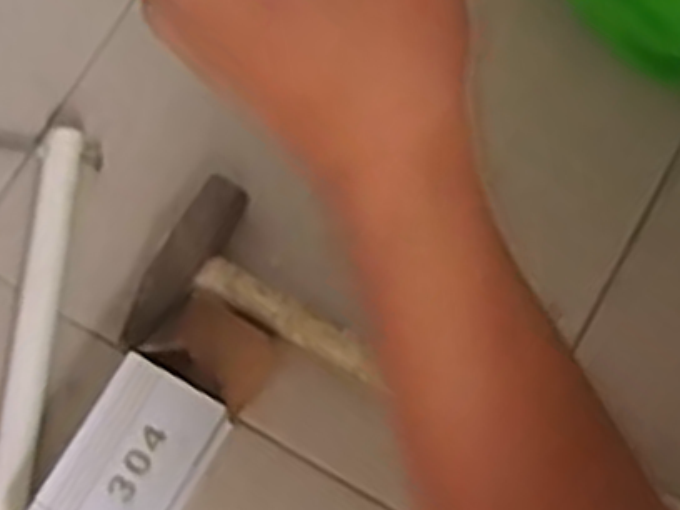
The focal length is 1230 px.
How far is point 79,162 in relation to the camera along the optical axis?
2.083 ft

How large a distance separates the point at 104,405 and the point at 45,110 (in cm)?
17.8

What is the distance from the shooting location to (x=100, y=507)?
0.555 metres

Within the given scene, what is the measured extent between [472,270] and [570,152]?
35.2 centimetres

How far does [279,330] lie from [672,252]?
214 mm

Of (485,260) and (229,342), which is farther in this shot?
(229,342)

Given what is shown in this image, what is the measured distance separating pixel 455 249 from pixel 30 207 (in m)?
0.371

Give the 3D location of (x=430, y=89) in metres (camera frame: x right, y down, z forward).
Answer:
(0.023, -0.043, 0.320)

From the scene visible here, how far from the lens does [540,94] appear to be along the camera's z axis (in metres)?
0.668

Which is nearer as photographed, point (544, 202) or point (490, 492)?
point (490, 492)

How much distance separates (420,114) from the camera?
12.62 inches

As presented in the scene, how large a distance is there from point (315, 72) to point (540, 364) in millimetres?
97

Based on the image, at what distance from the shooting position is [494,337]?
32.6 cm

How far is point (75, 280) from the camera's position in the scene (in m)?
0.630

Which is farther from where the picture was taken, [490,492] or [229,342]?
[229,342]

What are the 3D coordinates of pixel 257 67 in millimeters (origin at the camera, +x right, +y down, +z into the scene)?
(-22, -49, 322)

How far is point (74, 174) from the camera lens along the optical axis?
24.95 inches

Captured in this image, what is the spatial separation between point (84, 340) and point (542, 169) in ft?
0.841

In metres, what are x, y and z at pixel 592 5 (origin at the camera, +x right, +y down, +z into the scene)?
(0.134, -0.133, 0.662)

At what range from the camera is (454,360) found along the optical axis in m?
0.323

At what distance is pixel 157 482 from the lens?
561mm
